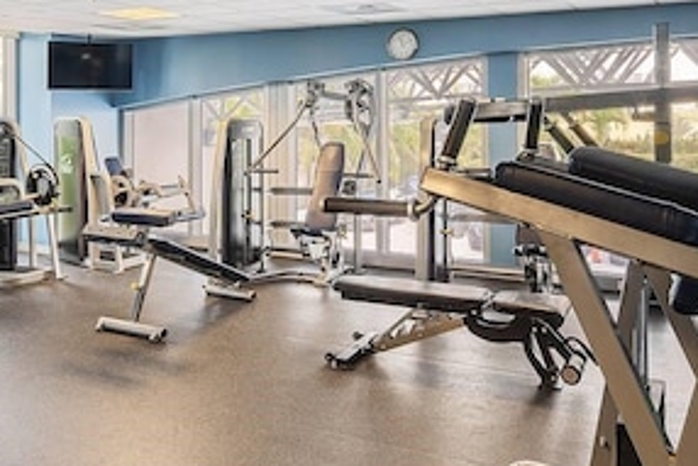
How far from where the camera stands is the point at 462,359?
18.1ft

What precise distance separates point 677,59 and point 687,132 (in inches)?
34.0

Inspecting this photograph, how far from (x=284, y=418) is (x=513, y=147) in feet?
15.9

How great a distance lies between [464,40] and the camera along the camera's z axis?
8.38 m

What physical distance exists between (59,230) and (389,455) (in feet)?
20.4

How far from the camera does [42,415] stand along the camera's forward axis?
421cm

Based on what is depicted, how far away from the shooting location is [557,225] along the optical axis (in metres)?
1.68

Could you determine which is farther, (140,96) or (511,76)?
(140,96)

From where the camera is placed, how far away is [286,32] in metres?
9.24

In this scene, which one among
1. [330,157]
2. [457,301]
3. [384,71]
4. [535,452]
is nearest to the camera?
[535,452]

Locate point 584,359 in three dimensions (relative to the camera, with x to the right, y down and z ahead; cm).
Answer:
(126, 69, 490)

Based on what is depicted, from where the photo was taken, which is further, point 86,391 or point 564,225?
point 86,391

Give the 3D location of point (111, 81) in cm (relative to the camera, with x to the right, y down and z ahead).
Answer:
(-248, -156, 938)

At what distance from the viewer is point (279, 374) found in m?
5.08

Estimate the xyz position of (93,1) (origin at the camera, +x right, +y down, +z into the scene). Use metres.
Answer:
(-1.90, -1.71, 6.76)

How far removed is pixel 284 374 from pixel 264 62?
5.01 metres

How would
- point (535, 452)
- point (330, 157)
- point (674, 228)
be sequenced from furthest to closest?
point (330, 157)
point (535, 452)
point (674, 228)

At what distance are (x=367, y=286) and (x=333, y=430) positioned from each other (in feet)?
3.32

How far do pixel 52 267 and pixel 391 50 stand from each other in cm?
374

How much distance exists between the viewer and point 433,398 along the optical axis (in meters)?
4.64

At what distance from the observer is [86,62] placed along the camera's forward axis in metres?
9.15

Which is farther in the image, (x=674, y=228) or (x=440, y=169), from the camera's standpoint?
(x=440, y=169)

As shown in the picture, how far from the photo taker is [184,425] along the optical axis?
4128 millimetres
